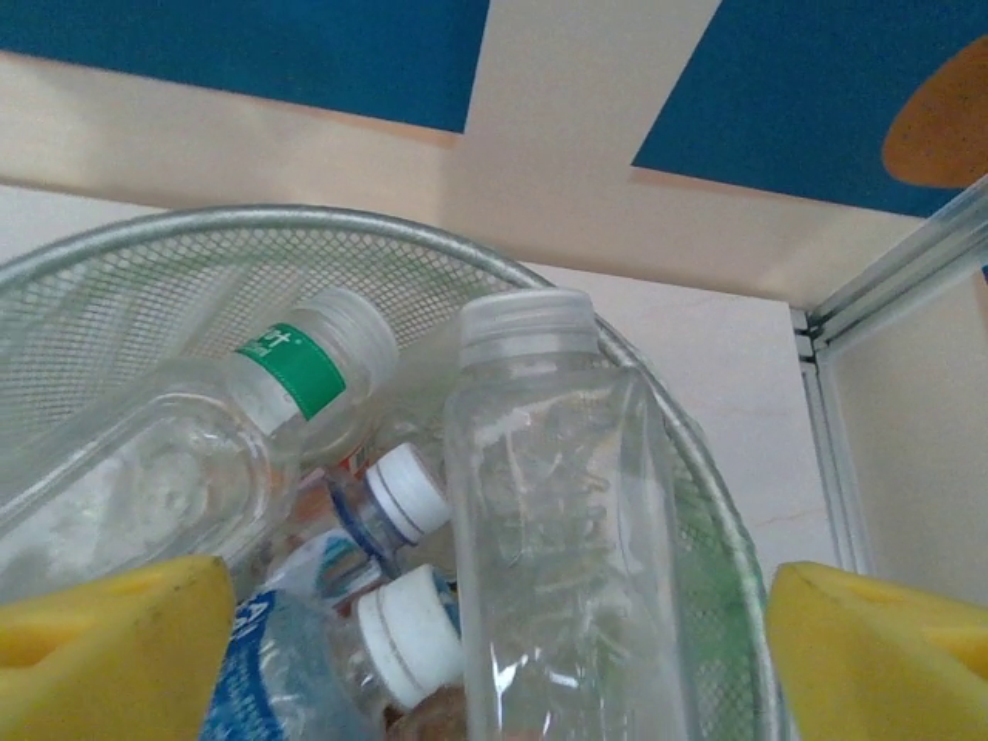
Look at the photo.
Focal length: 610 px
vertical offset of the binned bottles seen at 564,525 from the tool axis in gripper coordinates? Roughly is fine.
21 millimeters down
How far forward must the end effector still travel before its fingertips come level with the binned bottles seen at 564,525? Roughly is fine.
39 millimeters
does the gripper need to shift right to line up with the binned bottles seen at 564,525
yes
